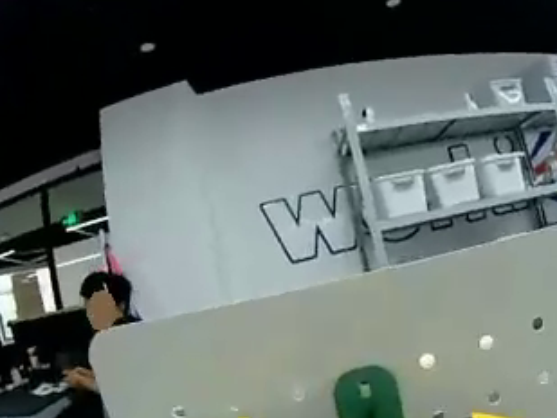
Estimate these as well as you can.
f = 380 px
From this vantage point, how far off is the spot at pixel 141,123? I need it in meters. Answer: Roughly 2.712 m
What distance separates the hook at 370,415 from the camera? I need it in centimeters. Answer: Roughly 12.6 cm
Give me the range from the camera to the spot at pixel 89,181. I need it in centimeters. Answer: Roughly 339.0 cm
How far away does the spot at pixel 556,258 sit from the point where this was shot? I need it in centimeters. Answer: Roughly 12.7 cm
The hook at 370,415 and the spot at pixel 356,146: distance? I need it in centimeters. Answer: Roughly 197.1 cm
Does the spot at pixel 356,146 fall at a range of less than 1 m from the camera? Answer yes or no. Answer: No
